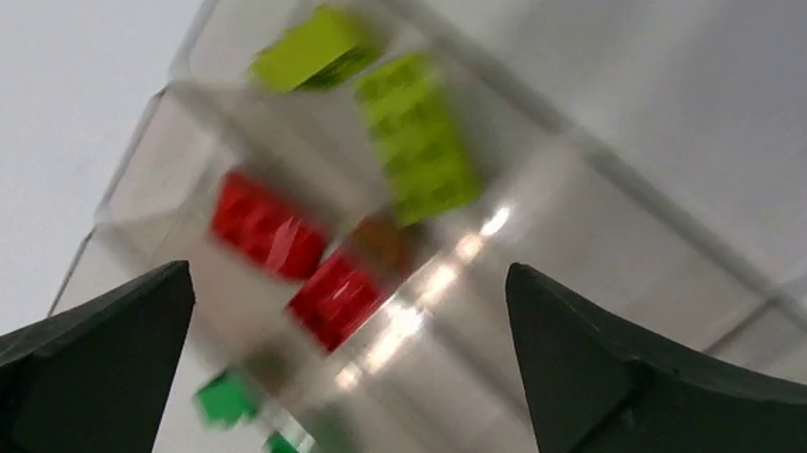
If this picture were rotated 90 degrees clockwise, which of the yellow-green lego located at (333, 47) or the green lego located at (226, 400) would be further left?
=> the green lego
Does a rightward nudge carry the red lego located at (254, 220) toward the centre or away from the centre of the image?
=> toward the centre
